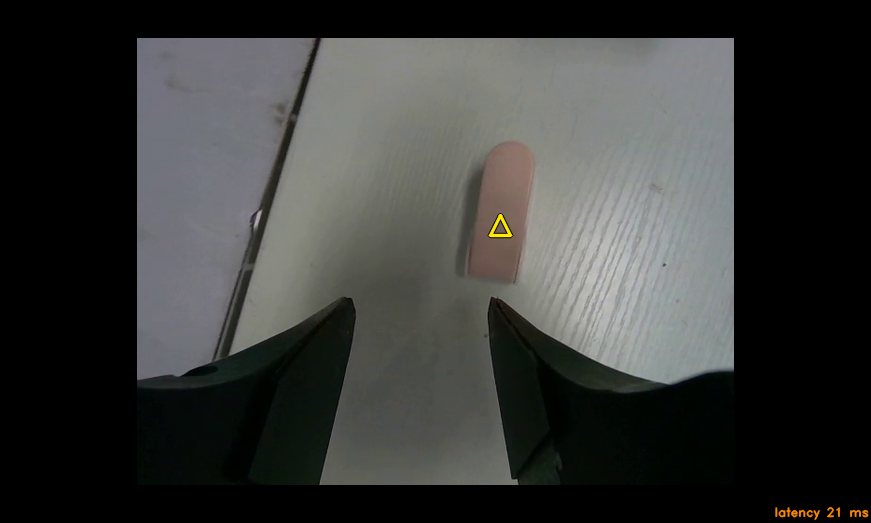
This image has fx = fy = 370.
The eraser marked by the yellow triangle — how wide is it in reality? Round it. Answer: 2 cm.
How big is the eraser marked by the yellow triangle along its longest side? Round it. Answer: 6 cm.
